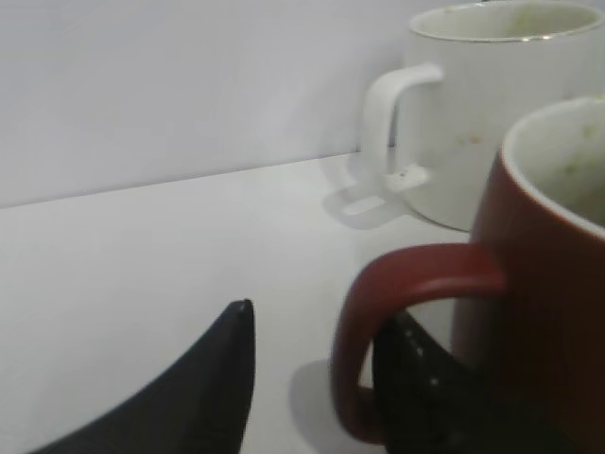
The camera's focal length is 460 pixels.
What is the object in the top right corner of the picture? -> A white mug
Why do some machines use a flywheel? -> A flywheel stores spinning energy, which helps keep the machine's speed steady.
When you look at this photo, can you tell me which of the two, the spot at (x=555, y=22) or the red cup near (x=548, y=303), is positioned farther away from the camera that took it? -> spot at (x=555, y=22)
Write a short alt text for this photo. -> A dark gripper reaches toward the handle of a red mug, with a white mug standing behind it on a white surface.
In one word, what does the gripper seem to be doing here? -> Grasping
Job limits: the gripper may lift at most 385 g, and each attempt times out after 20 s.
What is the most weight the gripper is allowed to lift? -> The gripper may lift at most 385 g.
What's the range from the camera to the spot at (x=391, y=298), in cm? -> 10.0
